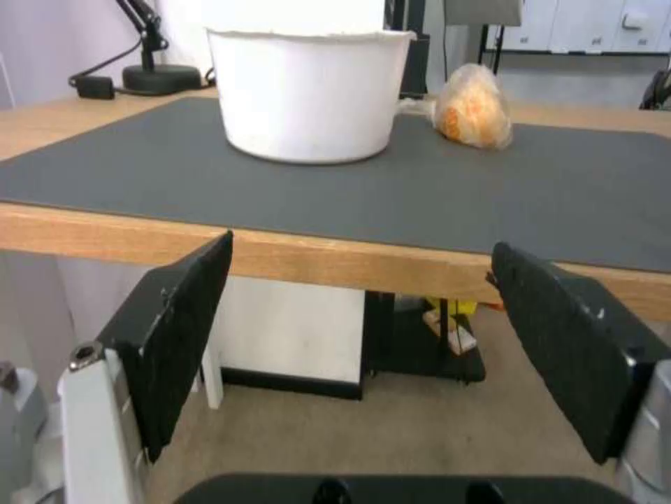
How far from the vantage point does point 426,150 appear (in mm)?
412

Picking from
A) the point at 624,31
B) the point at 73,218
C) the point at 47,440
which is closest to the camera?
the point at 47,440

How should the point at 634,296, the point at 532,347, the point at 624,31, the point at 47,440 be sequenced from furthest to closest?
the point at 624,31, the point at 634,296, the point at 532,347, the point at 47,440

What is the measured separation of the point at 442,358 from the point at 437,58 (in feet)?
7.263

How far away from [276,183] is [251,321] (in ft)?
2.891

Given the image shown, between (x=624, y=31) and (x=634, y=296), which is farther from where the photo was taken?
(x=624, y=31)

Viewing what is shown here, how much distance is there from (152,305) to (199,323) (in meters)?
0.019

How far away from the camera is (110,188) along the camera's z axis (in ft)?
0.932

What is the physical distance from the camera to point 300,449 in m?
1.035

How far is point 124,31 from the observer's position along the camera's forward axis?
82.3cm

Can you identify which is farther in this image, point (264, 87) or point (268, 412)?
point (268, 412)

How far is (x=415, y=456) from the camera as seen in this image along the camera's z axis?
1029 mm

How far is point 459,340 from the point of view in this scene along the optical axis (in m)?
1.270

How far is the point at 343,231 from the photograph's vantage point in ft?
0.807

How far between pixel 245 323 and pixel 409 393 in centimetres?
59.9

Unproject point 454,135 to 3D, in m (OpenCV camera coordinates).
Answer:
(0.152, -0.113, 0.434)

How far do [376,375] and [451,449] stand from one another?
313 mm

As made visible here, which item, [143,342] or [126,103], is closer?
[143,342]

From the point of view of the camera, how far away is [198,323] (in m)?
0.106

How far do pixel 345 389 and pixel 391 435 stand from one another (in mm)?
186

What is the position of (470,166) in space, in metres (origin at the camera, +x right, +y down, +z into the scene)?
(0.149, -0.072, 0.376)

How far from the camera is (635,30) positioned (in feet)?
8.198

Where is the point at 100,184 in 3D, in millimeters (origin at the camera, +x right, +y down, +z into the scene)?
(-203, -45, 291)
